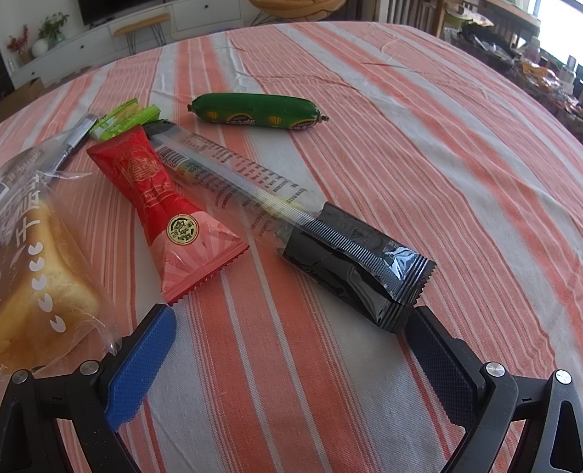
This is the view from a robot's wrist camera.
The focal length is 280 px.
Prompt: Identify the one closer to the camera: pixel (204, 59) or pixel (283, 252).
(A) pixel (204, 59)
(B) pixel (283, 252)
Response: (B) pixel (283, 252)

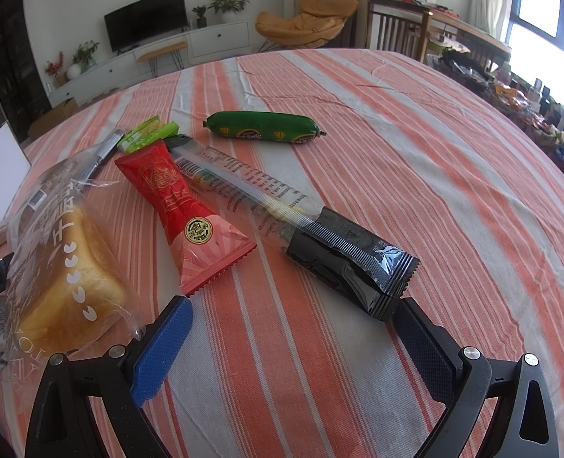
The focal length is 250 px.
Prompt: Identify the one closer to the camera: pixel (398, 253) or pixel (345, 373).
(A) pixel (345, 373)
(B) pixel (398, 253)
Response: (A) pixel (345, 373)

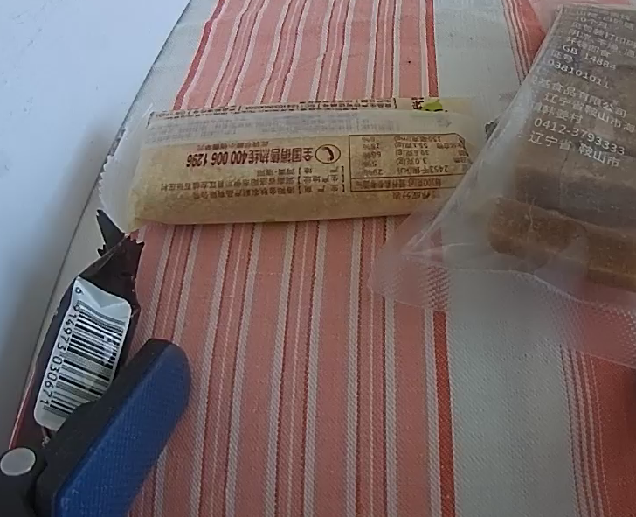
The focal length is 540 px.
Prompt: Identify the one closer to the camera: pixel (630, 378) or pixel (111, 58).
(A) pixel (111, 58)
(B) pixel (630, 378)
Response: (B) pixel (630, 378)

